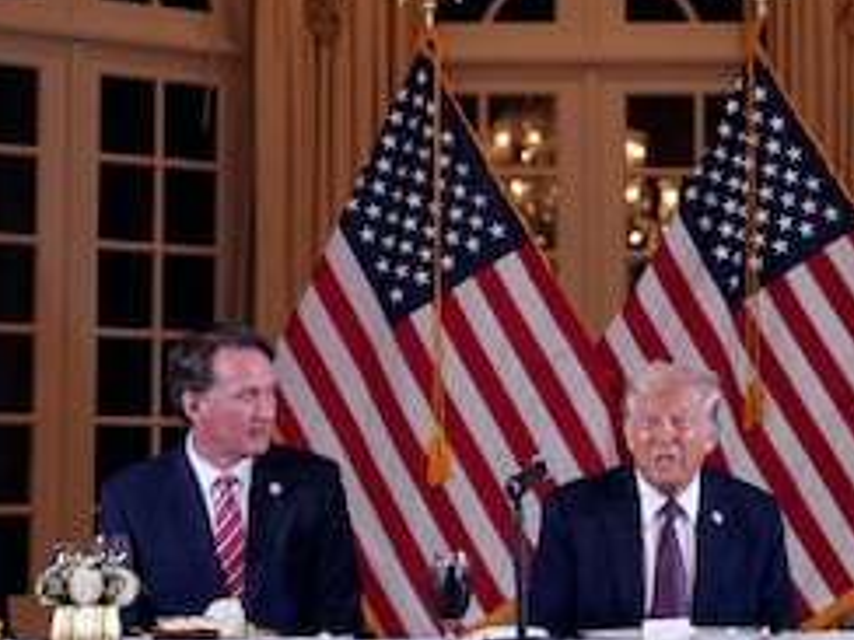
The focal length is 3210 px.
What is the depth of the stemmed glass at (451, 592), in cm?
603.1
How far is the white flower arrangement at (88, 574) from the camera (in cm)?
587.1
